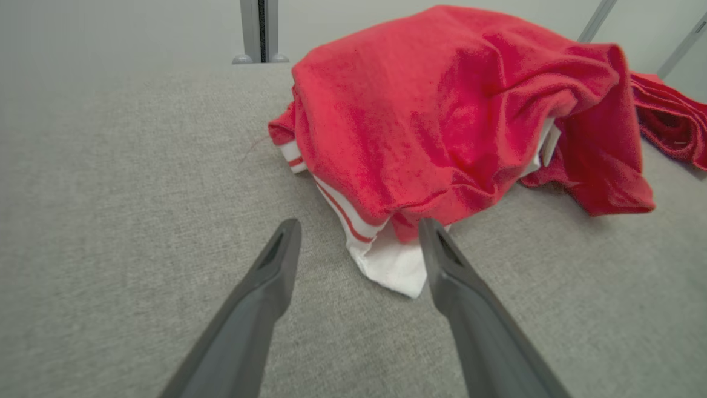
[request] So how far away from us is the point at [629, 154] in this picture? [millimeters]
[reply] 159mm
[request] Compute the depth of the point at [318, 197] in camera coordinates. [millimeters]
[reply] 169mm
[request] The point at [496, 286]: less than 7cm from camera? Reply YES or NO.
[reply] NO
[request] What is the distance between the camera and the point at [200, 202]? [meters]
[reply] 0.156m
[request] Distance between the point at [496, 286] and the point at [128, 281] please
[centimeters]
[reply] 16.8cm
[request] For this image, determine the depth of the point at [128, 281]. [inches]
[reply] 4.8in
